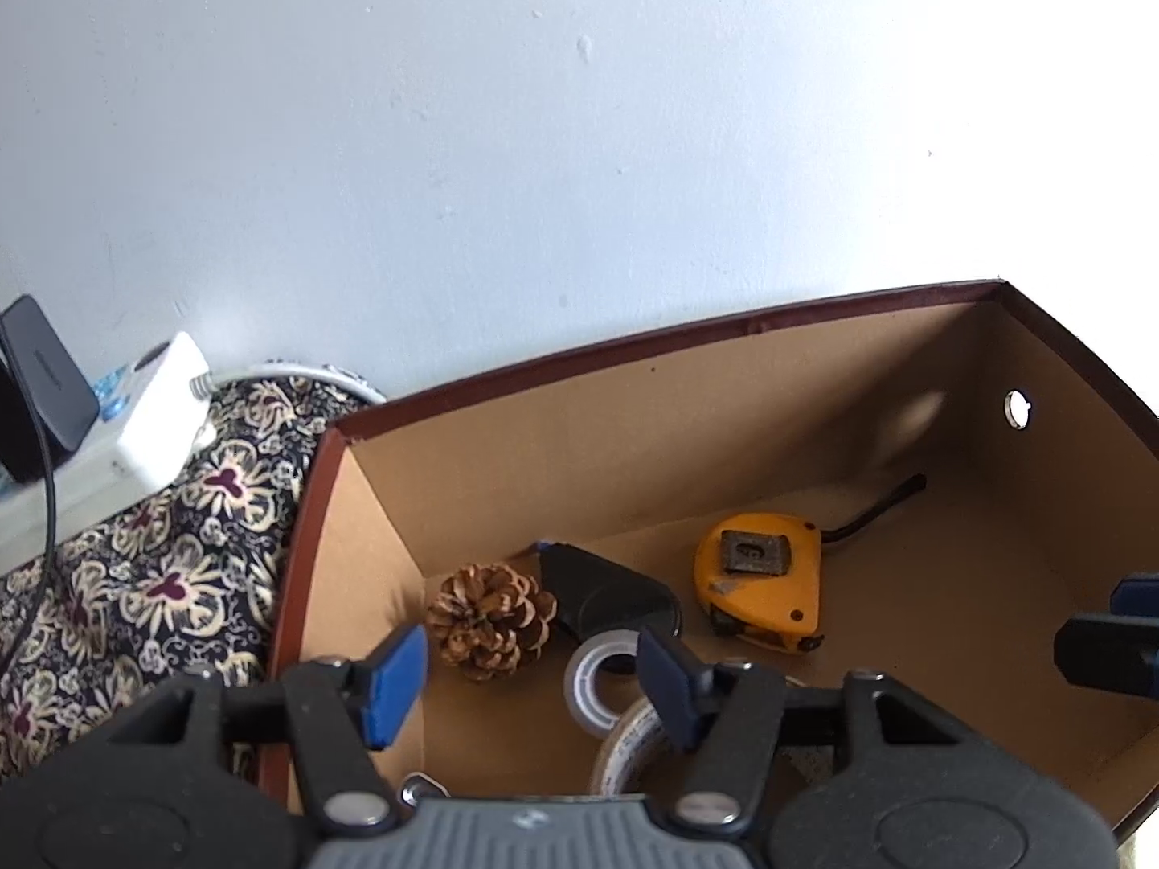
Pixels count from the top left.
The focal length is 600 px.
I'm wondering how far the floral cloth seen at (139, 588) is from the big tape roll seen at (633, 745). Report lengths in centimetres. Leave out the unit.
17.1
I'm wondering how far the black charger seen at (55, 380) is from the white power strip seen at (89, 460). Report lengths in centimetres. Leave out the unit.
3.7
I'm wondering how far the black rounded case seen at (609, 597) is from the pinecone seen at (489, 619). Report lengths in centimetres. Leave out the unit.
5.4
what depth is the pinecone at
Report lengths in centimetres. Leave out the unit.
23.9
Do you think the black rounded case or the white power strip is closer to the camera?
white power strip
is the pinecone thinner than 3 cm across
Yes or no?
No
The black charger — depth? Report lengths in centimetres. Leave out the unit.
17.9
